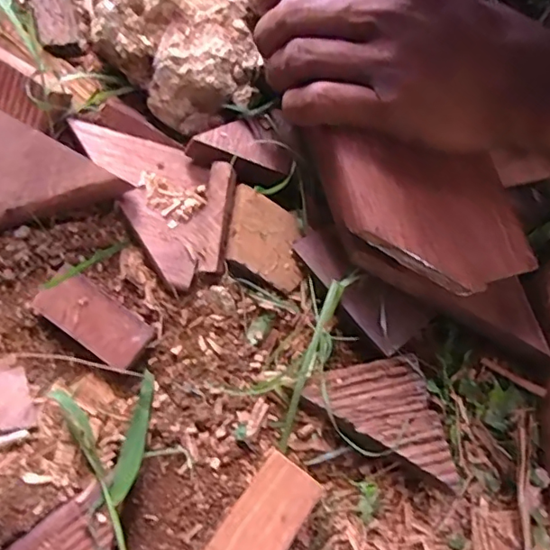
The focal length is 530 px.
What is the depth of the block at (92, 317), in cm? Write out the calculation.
Endpoints: (42, 288), (139, 357)
Actual size ~ 6.8 cm
Apparent size = sqrt((139 - 42)**2 + (357 - 288)**2) = 119 px
Distance from the camera = focal length * actual size / apparent size = 530 * 6.8 / 119 = 30.3 cm
